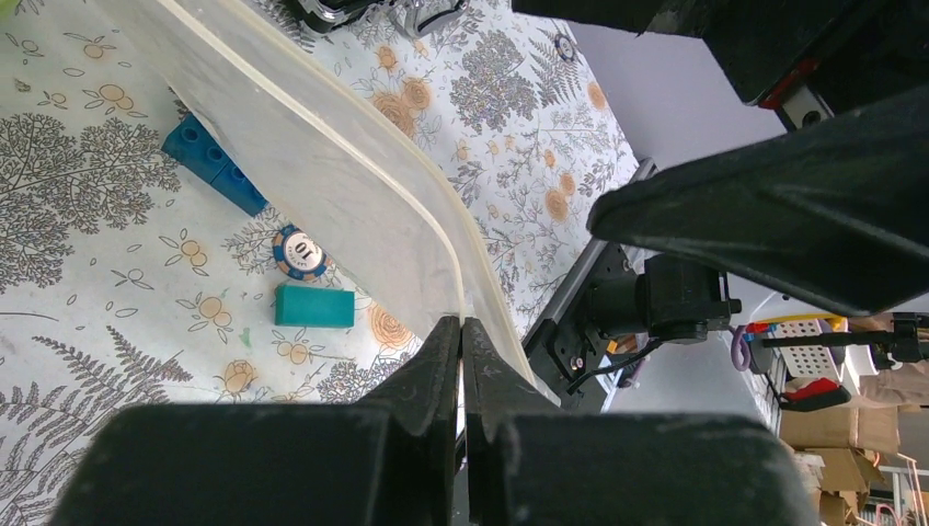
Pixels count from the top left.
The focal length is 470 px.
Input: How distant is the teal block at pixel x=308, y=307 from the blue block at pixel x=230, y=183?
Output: Just about 8.8 cm.
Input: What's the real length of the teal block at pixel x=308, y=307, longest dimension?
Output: Probably 5.0 cm.
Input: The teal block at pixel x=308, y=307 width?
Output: About 2.4 cm, judging by the image.
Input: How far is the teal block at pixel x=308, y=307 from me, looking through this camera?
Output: I'd say 30.2 cm.
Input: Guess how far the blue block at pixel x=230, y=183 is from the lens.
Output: Around 28.1 cm.
